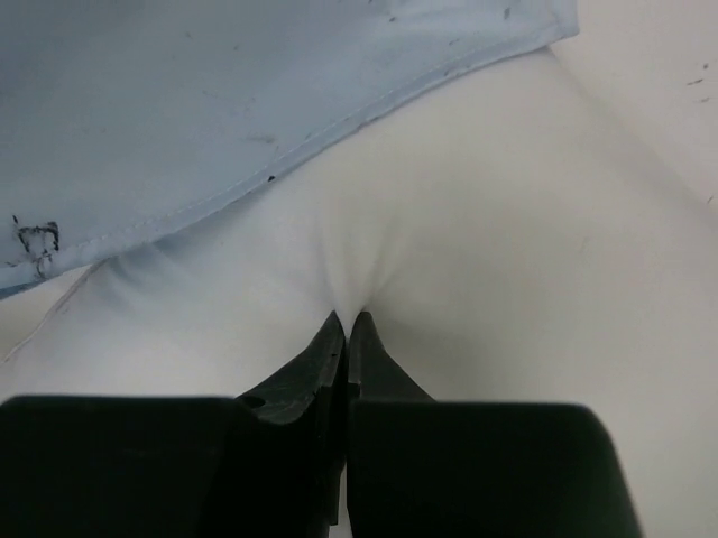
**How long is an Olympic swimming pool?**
An Olympic swimming pool is 50 metres long.

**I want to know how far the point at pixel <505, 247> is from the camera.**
0.206 meters

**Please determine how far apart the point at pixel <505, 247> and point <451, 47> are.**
0.098 meters

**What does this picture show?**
It shows a black two-fingered gripper pinching white fabric, with a pale blue piece of fabric lying across the top.

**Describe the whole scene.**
The dark jaws of a gripper are closed on white fabric, gathering it into small creases. A pale blue piece of fabric with a stitched hem lies across the top, with a dark smudge near the left edge. More of the pale, lightly marked background shows at the upper right.

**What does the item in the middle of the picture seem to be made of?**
It seems to be made of soft woven fabric.

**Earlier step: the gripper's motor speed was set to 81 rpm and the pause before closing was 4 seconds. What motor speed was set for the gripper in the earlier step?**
The motor speed was set to 81 rpm.

